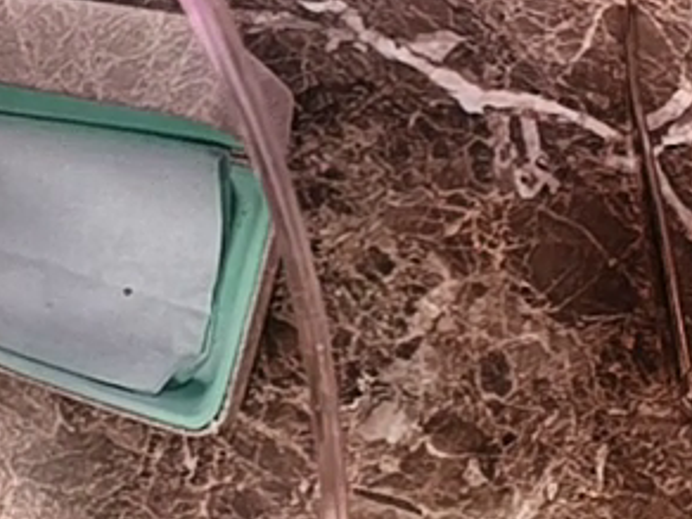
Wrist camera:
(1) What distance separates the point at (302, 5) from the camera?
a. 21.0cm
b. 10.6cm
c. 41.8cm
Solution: a
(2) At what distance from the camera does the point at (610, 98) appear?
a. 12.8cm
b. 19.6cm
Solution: b
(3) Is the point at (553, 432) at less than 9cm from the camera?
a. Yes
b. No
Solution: b
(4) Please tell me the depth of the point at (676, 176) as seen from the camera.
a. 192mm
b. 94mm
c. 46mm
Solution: a
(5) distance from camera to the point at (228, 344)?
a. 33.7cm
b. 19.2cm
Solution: b
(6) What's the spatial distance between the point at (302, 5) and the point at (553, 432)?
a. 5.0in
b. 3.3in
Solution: a
